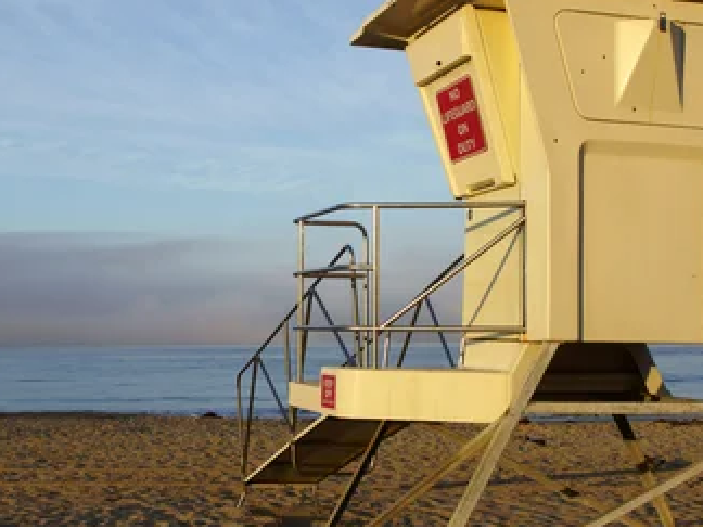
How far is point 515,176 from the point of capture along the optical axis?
24.0 ft

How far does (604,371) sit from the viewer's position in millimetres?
8480

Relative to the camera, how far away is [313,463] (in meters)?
10.5

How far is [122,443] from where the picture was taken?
2177 cm

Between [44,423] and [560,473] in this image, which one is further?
[44,423]

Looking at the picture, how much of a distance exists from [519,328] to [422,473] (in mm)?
9460

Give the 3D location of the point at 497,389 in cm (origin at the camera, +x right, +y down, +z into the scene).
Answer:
(87, 75, 679)

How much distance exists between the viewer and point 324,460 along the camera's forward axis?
34.4 feet

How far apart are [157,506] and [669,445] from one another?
10868mm

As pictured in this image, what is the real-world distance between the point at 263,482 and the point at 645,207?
5.20 metres

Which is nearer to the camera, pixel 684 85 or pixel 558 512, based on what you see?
pixel 684 85

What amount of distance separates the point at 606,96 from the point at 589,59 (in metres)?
0.25

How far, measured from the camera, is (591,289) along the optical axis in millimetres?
6823

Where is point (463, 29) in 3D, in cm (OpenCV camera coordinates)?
(71, -149, 729)

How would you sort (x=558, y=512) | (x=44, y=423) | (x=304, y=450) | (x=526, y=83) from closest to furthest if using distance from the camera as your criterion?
(x=526, y=83) < (x=304, y=450) < (x=558, y=512) < (x=44, y=423)

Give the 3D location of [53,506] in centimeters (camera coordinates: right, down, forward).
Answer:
(-330, 269, 1300)

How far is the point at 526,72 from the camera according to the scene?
6.74m

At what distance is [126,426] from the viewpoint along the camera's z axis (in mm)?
26837

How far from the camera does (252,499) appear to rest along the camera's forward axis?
1339 cm

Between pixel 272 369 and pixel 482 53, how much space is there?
183ft

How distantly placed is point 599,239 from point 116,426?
2155 cm

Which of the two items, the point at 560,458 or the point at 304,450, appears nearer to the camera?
the point at 304,450

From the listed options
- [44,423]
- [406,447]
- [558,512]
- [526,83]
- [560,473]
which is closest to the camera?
[526,83]
